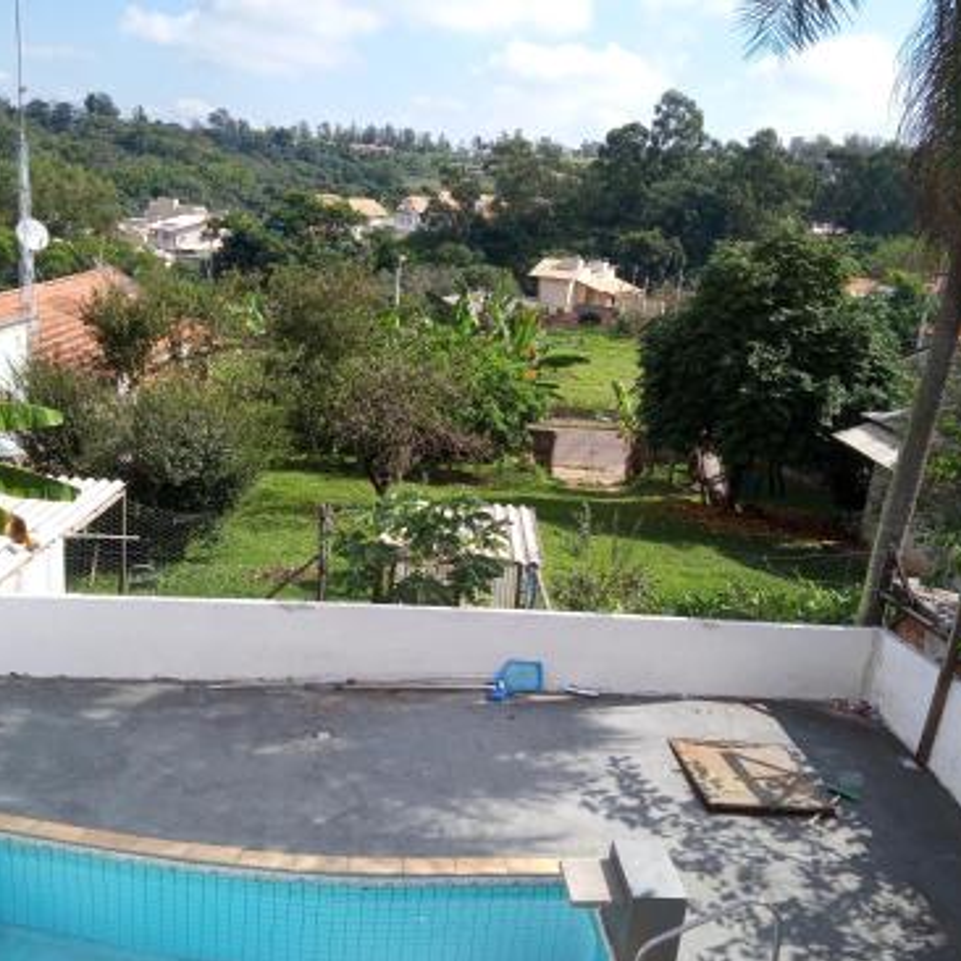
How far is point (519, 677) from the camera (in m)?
8.883
